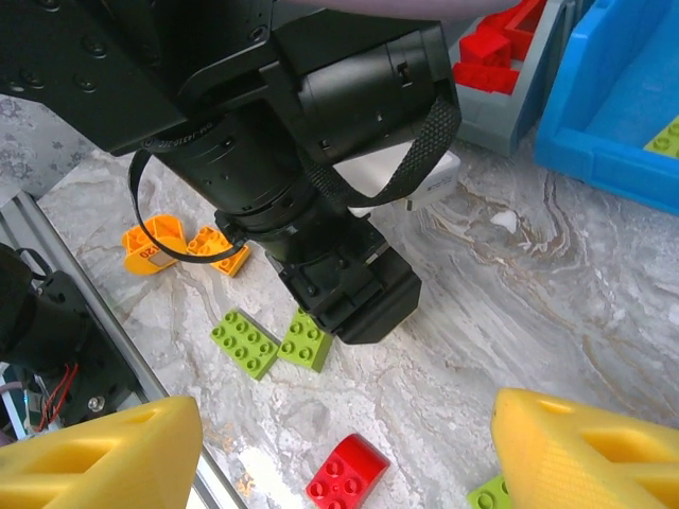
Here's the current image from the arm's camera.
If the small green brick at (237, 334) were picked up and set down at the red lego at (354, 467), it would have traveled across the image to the right.
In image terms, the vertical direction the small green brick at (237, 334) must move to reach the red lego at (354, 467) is down.
